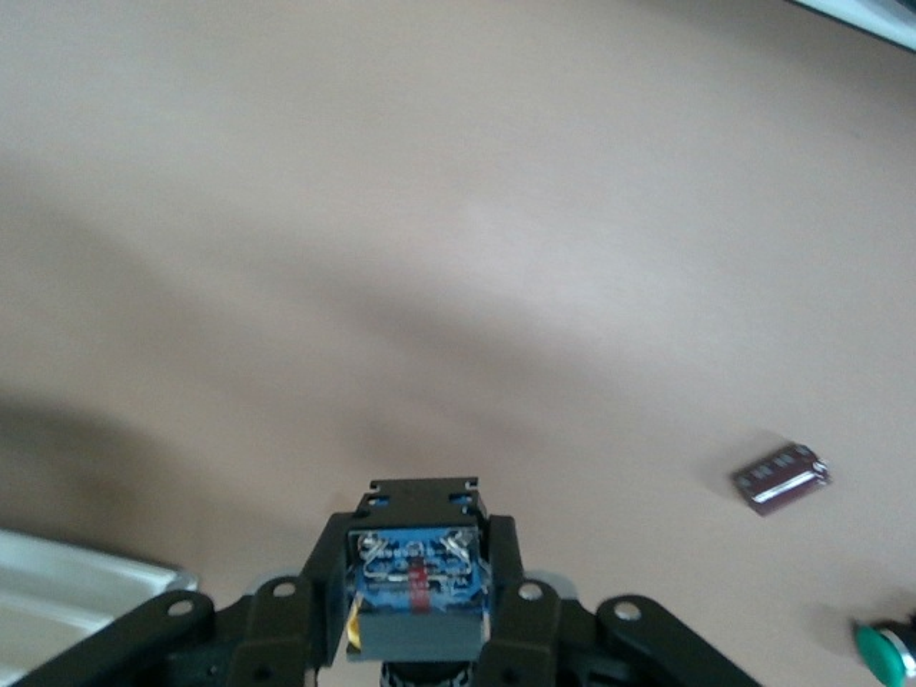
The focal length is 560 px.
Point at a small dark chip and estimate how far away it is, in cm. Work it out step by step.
Location: (779, 478)
Opposite edges: (741, 497), (818, 457)
Span in the image = sqrt((818 - 741)^2 + (497 - 457)^2) = 87 px
Real span ≈ 5.7 cm
Depth = focal length * real span / span in the image = 560 * 5.7 / 87 = 36.7 cm
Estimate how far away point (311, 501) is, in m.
0.437
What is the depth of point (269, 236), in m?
0.417
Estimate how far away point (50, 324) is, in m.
0.446
